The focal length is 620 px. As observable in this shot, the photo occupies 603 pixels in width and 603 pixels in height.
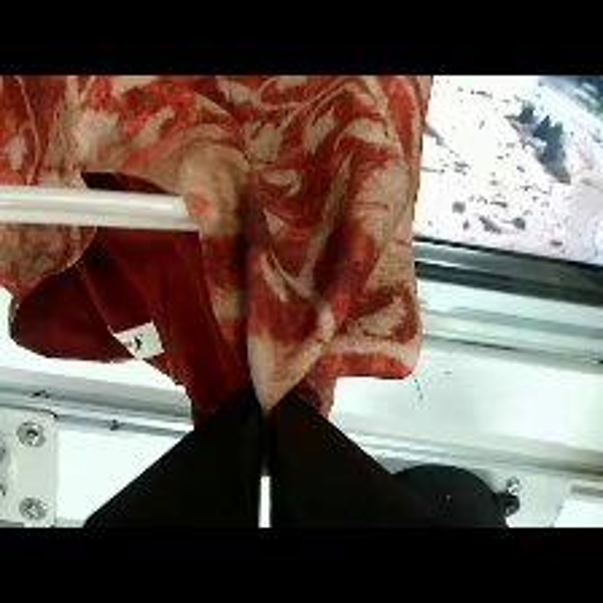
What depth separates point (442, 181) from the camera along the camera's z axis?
37.8 cm

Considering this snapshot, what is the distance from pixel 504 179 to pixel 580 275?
8.9 centimetres

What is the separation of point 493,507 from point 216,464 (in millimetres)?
407

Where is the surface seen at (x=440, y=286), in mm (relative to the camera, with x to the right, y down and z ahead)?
(118, -31, 408)

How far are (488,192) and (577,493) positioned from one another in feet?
0.842

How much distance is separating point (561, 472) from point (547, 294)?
150 millimetres

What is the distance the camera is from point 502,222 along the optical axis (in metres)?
0.389

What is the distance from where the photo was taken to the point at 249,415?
0.137 metres

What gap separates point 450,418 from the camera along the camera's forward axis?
0.454 metres

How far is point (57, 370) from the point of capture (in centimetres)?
43.5

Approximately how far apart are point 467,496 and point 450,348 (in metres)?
0.115

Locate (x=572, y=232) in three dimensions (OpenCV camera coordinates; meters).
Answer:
(0.196, -0.064, 0.392)

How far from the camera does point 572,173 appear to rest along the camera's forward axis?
1.230ft

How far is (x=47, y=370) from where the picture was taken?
0.435 meters

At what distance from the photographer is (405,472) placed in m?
0.466

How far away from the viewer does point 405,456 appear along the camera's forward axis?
46.6 cm

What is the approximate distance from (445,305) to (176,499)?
0.343 m

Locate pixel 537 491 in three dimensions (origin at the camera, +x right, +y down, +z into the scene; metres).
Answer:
(0.214, 0.122, 0.481)
